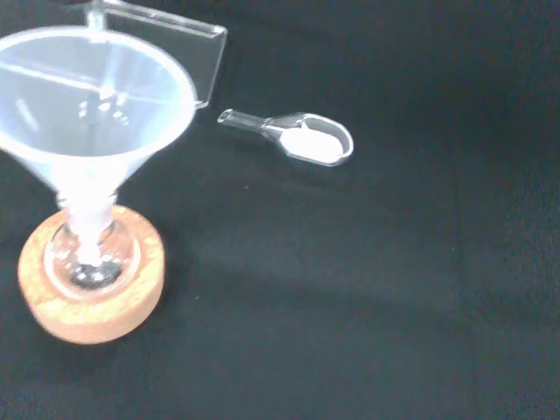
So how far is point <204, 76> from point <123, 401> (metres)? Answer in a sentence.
The real-world distance between point <204, 76> and point <123, 401> is approximately 0.264 metres.

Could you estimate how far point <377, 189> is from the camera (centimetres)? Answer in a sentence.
The range from the camera to point <377, 189> is 42.1 centimetres.

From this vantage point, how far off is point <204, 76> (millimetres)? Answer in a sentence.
The range from the camera to point <204, 76> is 447 millimetres.

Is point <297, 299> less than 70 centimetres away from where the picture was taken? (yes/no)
yes

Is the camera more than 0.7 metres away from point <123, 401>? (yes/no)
no

